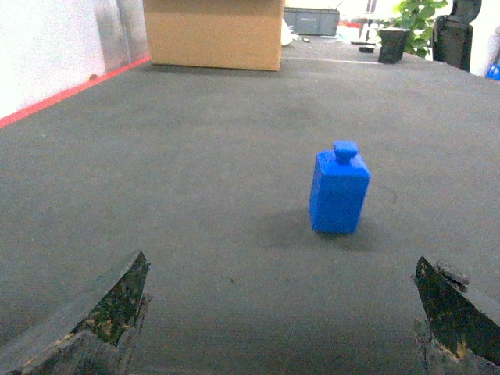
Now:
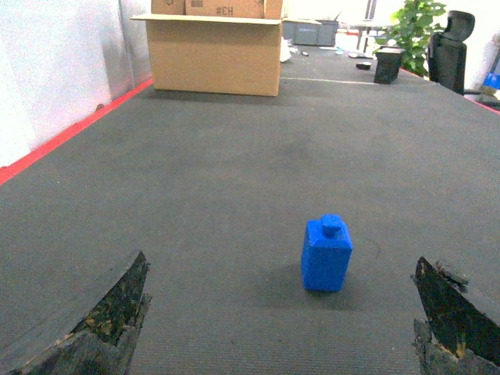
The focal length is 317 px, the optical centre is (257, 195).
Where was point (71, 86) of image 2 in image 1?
[61, 49]
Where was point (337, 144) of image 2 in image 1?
[343, 109]
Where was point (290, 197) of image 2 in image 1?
[294, 150]
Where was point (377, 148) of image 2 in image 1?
[386, 113]
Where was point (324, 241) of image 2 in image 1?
[337, 168]
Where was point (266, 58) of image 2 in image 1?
[267, 32]
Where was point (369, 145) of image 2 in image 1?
[377, 110]
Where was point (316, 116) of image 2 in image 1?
[319, 87]
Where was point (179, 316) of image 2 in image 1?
[170, 254]
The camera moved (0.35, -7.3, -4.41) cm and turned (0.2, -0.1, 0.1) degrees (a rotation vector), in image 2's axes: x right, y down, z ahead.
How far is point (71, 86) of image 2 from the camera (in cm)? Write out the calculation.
Same point in image 1: (61, 49)
Lens distortion: small
Without the rotation = (61, 49) rotated by (-0.2, 0.1, -0.1) degrees = (62, 51)
Parallax in y = 51 - 86 = -35 px
Pixels from centre = 51 - 195 = -144 px
Depth = (focal length * move down - pixels from centre * move ahead) / parallax = (317 * (-7.3) - (-144) * (-4.41)) / (-35) = (-2314.1 - 635.04) / (-35) = -2949.14 / (-35) = 84.3 cm
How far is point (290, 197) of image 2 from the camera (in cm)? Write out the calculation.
Same point in image 1: (294, 150)
Lens distortion: small
Without the rotation = (294, 150) rotated by (-0.2, 0.1, -0.1) degrees = (294, 151)
Parallax in y = 151 - 197 = -46 px
Pixels from centre = 151 - 195 = -44 px
Depth = (focal length * move down - pixels from centre * move ahead) / parallax = (317 * (-7.3) - (-44) * (-4.41)) / (-46) = (-2314.1 - 194.04) / (-46) = -2508.14 / (-46) = 54.5 cm
